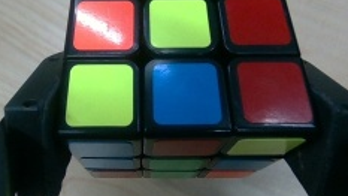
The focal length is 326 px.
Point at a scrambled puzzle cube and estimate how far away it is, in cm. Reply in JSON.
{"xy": [185, 30], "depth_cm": 8.1}
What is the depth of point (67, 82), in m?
0.07
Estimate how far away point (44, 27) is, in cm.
20.1
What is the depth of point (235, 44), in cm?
7.8
